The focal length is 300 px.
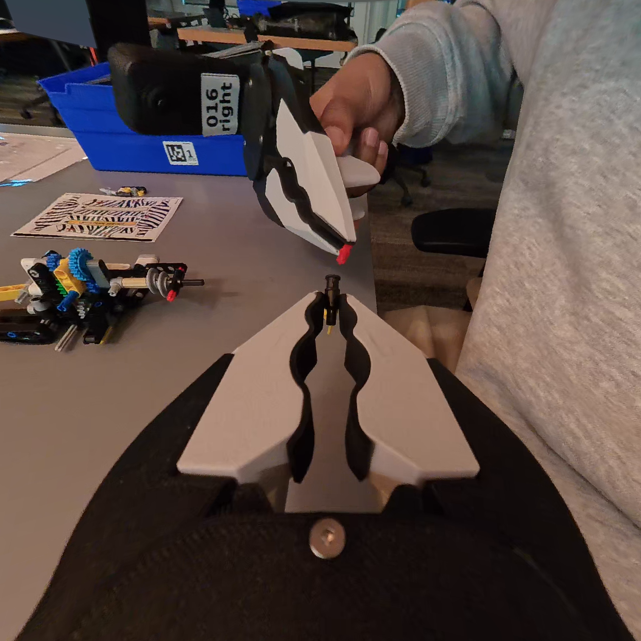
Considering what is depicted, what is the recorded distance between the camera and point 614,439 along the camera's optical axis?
4.99 inches

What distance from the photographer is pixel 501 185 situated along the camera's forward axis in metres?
2.33

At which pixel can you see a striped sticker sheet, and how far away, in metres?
[99,217], 0.372 metres

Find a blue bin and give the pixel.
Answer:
(132, 137)

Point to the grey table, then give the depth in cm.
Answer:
(225,266), 31.0 cm

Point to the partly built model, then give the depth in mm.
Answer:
(87,293), 241 mm

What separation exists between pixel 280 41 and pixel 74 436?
1642 mm

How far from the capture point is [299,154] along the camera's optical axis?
0.586ft

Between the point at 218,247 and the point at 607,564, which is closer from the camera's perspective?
the point at 607,564

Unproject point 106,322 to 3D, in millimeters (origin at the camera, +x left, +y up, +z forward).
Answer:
(159, -2, 235)

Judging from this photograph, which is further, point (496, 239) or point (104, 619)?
point (496, 239)

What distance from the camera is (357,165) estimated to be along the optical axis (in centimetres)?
19.9

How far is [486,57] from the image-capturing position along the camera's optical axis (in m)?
0.27

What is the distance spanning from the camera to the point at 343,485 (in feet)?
0.55

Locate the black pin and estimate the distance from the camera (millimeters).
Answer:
(331, 291), 143 millimeters

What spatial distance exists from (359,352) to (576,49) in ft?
0.67

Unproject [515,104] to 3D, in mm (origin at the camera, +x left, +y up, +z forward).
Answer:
(-192, 212, 299)

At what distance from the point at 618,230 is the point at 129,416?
0.28 metres

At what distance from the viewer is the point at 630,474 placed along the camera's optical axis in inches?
4.68

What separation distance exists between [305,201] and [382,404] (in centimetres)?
15.3

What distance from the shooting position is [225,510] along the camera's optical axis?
0.197 feet

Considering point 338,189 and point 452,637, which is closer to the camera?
point 452,637
